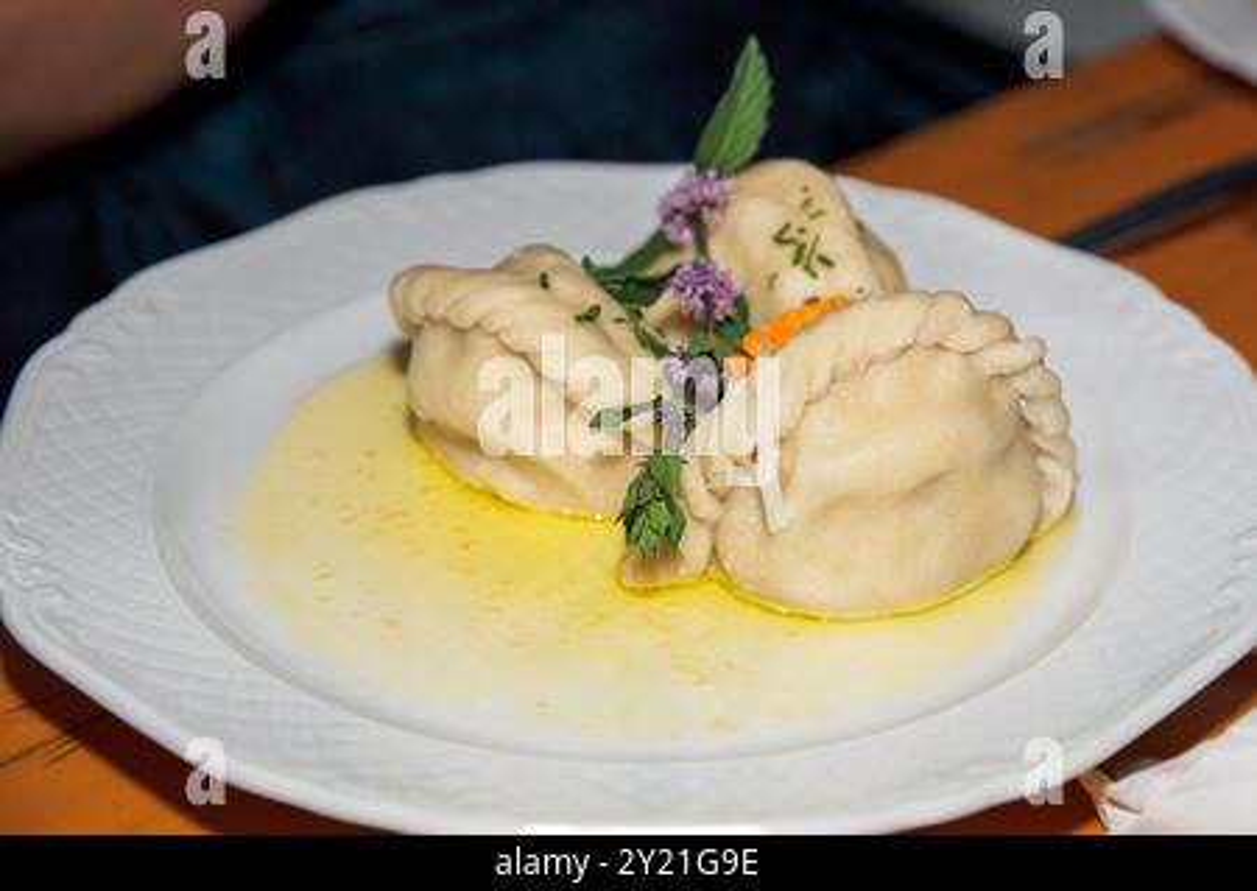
longest extent of the purple flower located at (x=694, y=205) (centimetres)	1.7
approx. length of the dumpling located at (x=884, y=465) (centimetres)	9.0
range to the dumpling located at (x=884, y=465) (centimetres)	63.3
